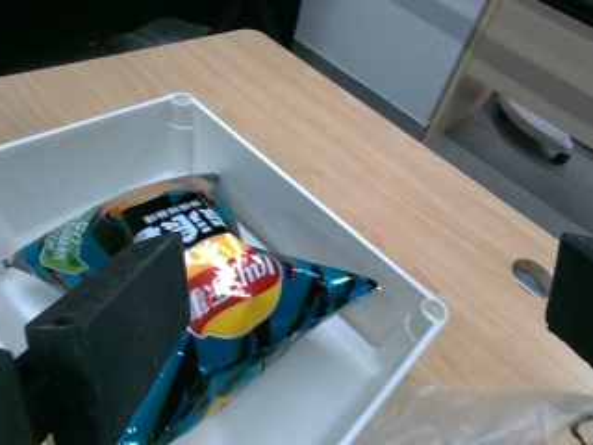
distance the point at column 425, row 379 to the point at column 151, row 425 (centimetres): 21
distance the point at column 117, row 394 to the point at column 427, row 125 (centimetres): 160
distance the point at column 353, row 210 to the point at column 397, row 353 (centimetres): 17
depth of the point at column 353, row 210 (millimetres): 422
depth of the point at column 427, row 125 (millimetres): 1522
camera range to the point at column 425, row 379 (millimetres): 312
